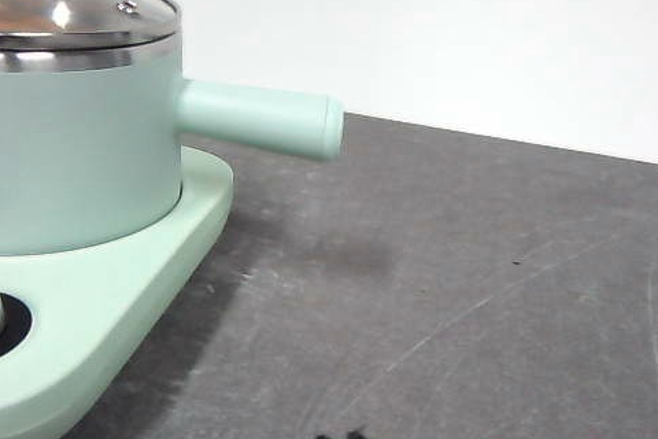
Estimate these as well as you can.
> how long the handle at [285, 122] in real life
8.0 cm
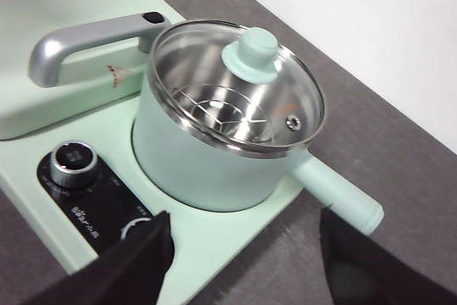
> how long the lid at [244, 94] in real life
15.6 cm
